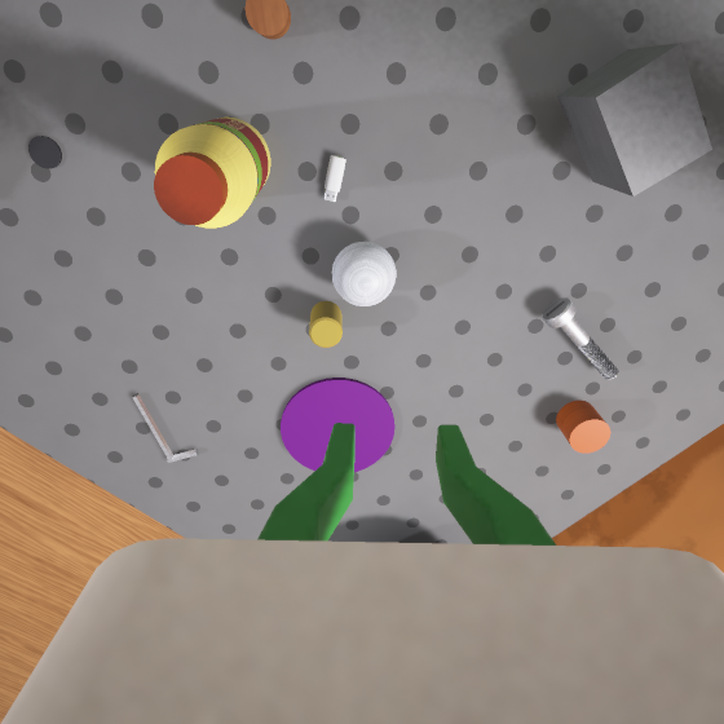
Ranking the plug at (334, 177) and the bottle at (211, 172) by depth, the farther comes out as the plug.
The distance from the spot at pixel (340, 276) to the bottle at (211, 172) is 12 cm.
Going straight from the coaster at (330, 407) to the cylinder at (326, 325) covers 9 cm.
Of the block at (636, 118) and the cylinder at (326, 325), the camera is closer to the block.
